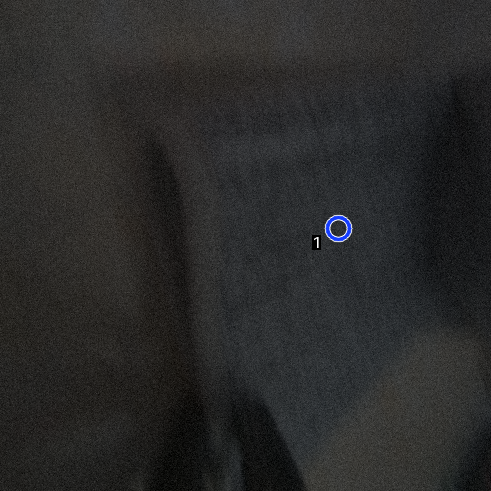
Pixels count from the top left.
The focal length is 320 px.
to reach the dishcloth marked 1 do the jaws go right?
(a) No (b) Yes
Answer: (b) Yes
